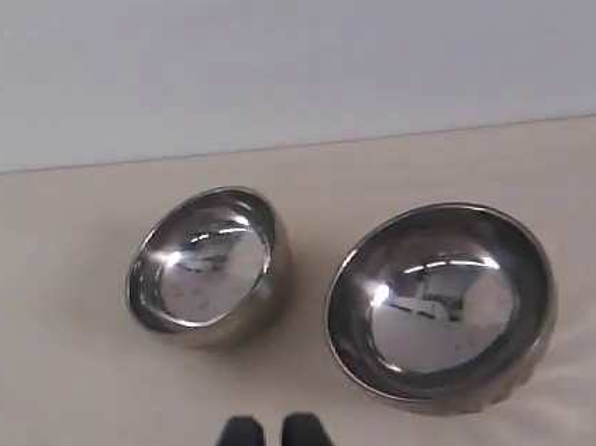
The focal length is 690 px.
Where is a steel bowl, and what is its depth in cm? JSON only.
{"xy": [441, 303], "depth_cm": 45.2}
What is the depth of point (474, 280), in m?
0.445
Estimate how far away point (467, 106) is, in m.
0.558
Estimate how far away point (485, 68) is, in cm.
51.8
